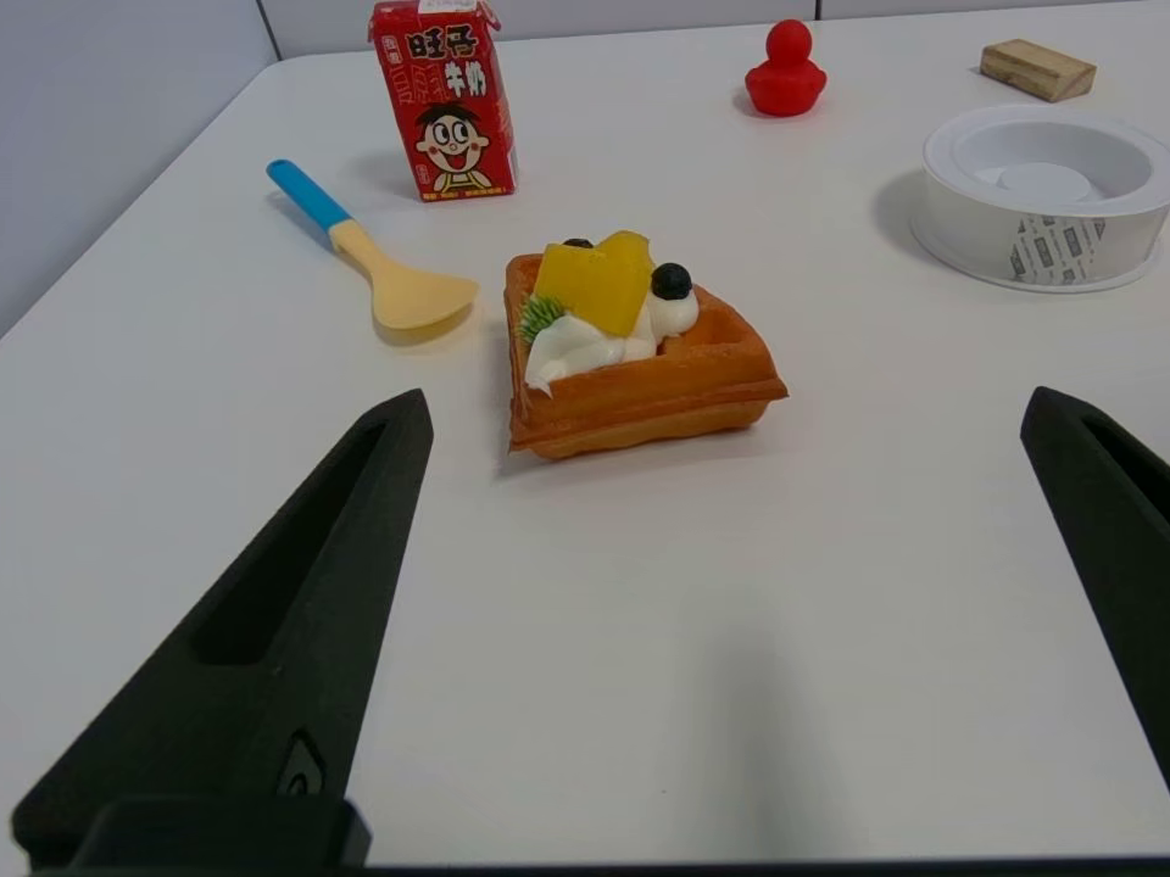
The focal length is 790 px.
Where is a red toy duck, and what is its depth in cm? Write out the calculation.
Location: (789, 81)
Edge pixels: (767, 59), (822, 89)
Span in pixels = sqrt((822 - 767)^2 + (89 - 59)^2) = 63 px
Physical span: about 3.6 cm
Depth = focal length * physical span / span in pixels = 790 * 3.6 / 63 = 45.1 cm
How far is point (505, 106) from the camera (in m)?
0.378
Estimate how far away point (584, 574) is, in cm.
22.1
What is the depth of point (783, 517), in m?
0.232
